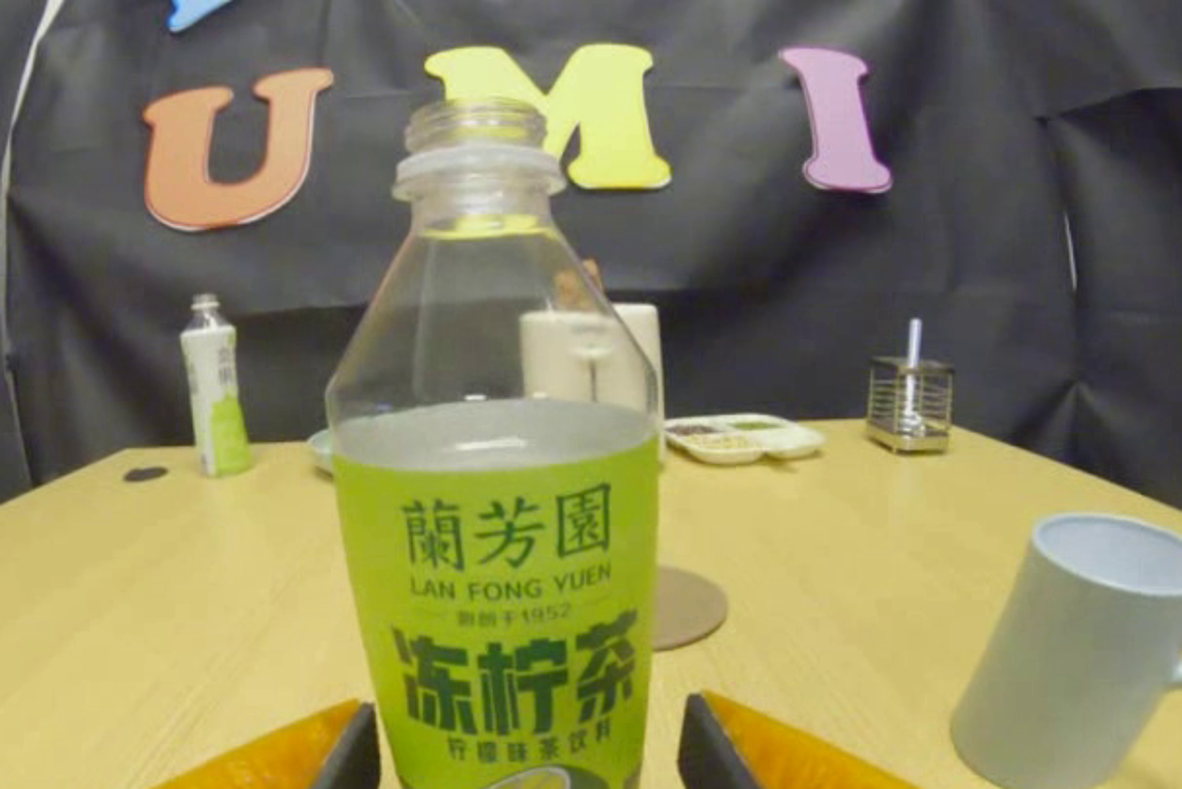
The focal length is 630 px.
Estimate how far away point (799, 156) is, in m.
0.713
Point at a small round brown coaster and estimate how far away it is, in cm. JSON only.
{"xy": [686, 591], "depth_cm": 30.2}
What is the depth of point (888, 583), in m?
0.295
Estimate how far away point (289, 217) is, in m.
0.720
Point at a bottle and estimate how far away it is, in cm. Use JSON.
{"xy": [495, 441], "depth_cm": 9.4}
